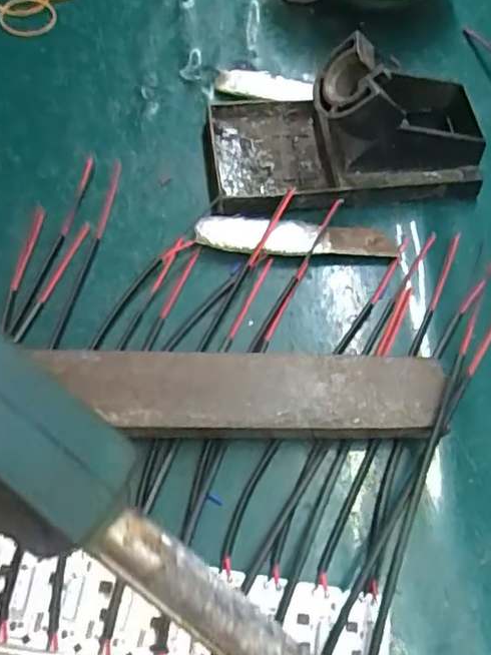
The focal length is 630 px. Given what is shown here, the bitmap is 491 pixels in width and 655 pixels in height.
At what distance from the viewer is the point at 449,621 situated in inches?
10.30

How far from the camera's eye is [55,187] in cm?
34.3

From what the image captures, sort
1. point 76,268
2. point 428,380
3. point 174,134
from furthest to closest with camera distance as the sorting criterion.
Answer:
point 174,134 > point 76,268 > point 428,380

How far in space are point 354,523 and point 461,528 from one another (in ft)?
0.154

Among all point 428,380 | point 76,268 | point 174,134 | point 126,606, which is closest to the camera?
point 126,606

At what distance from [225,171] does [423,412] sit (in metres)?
0.168

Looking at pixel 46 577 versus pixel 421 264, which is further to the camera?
pixel 421 264

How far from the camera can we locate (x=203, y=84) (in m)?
0.381

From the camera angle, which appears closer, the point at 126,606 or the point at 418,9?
the point at 126,606

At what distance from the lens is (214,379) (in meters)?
0.281

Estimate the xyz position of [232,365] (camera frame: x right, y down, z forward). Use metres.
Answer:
(-0.005, 0.017, 0.285)

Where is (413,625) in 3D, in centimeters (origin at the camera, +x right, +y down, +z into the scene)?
(6.8, 12.1, 26.1)

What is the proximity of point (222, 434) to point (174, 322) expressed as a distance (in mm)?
63

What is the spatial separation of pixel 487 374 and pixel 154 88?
0.251 m

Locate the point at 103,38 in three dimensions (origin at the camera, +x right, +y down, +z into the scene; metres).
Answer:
(-0.087, -0.178, 0.386)

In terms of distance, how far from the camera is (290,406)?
0.277m

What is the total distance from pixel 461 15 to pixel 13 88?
11.61 inches

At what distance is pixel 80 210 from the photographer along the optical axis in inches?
13.12

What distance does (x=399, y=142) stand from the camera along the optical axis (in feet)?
1.055

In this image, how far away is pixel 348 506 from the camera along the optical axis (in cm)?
28.0

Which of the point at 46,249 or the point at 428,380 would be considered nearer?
the point at 428,380

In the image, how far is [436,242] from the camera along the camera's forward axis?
0.334 metres

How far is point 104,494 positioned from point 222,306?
0.179m
